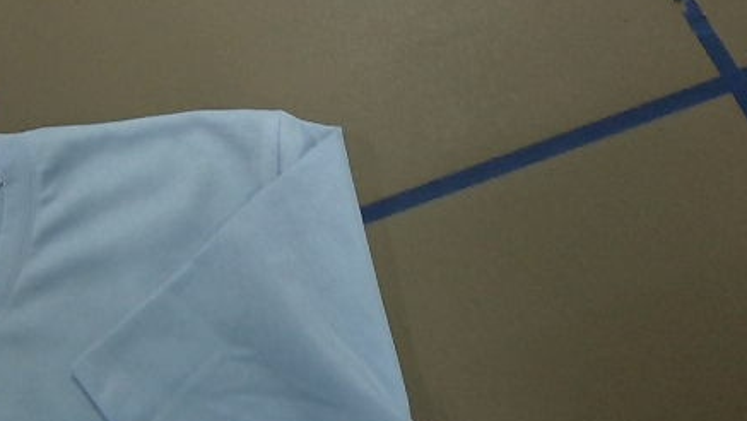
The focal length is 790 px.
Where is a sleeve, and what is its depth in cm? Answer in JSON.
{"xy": [260, 349], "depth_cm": 38.9}
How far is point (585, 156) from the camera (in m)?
0.405
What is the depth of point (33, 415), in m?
0.393
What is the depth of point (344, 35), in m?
0.452
